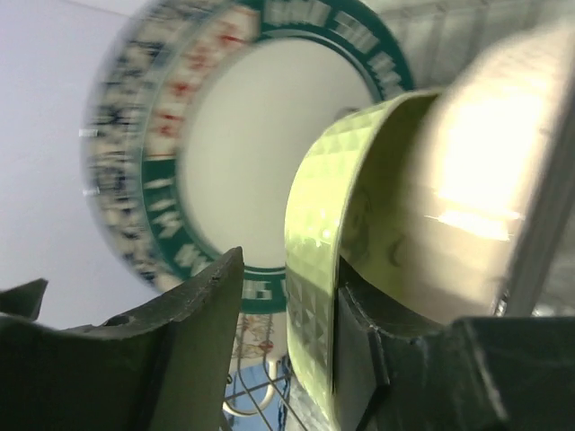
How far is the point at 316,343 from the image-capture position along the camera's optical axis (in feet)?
0.379

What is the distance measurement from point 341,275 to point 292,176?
12.6cm

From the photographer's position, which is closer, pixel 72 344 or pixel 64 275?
pixel 72 344

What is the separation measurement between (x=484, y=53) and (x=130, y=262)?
0.258 metres

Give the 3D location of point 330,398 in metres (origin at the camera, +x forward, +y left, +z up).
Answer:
(0.112, -0.011, -0.059)

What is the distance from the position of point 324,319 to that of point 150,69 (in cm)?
15.1

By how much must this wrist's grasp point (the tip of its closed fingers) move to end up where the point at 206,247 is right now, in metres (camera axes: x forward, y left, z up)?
(0.061, 0.047, -0.002)

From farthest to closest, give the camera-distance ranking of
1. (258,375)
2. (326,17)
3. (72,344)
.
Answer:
(258,375) > (326,17) > (72,344)

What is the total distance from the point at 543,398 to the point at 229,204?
0.194 m

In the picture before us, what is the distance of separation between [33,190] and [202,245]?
28.89 inches

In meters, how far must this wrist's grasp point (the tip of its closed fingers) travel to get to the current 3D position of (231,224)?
0.076

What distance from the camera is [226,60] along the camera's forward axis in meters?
0.182

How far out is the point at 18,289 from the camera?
51.6 cm

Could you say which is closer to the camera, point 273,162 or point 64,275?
point 273,162

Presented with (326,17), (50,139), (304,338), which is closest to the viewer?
(304,338)

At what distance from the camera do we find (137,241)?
0.658ft

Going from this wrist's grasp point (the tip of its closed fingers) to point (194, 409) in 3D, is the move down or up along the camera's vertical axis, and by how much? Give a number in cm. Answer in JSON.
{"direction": "down", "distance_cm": 2.9}

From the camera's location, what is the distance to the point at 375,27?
21.3 centimetres

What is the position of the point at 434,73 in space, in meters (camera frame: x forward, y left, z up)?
(0.263, -0.105, 0.105)

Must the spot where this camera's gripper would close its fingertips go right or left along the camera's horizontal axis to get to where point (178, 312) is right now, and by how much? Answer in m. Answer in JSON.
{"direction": "left", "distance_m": 0.022}

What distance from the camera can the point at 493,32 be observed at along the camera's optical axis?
226mm

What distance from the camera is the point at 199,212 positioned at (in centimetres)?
20.2

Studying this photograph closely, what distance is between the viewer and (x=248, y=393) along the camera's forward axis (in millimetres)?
399

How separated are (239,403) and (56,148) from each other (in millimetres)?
664

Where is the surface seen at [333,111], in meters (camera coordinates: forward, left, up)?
(0.227, -0.025, 0.065)

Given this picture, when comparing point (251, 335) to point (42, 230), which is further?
point (42, 230)

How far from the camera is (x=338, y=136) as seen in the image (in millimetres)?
126
